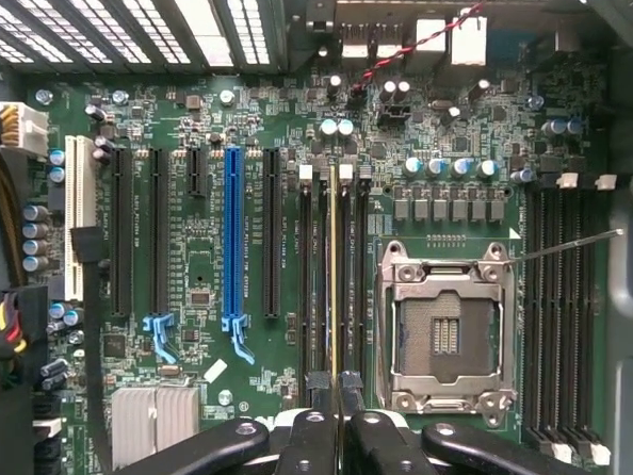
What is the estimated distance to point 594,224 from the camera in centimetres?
23.4

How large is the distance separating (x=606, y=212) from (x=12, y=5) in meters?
0.302

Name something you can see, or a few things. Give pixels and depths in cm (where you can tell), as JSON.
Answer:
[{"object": "empty silver processor socket", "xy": [444, 327], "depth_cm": 23.0}, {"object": "ram", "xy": [335, 284]}]

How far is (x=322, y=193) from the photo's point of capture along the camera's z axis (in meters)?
0.226

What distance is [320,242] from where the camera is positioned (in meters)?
0.229

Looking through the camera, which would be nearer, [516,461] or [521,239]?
[516,461]

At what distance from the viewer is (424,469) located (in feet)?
0.271

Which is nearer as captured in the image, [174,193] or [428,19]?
[428,19]

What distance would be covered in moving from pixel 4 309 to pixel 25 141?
84 millimetres

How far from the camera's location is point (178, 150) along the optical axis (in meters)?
0.230

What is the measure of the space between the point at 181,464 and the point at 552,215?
22.2 cm

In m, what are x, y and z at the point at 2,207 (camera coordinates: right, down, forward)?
(-0.162, -0.016, 0.213)

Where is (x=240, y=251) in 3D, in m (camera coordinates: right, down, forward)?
(-0.041, 0.008, 0.224)

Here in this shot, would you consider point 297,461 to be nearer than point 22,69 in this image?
Yes

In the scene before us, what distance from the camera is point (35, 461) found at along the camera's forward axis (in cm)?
21.9

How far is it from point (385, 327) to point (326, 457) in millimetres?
146

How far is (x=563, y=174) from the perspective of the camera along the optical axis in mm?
215

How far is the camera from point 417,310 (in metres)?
0.228
